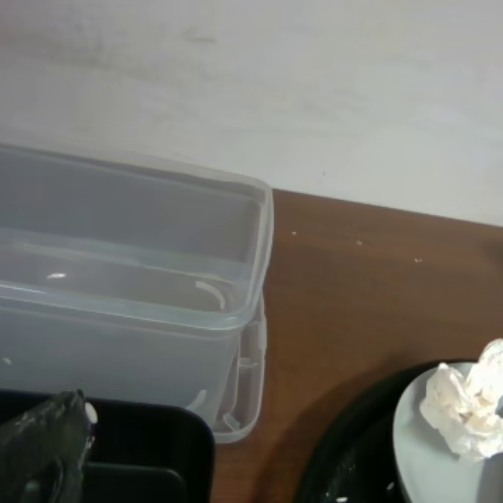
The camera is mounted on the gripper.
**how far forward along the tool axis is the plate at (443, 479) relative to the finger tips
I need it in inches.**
4.7 inches.

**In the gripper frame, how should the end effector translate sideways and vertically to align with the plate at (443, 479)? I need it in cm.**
8.1 centimetres to the right, 18.0 centimetres down.

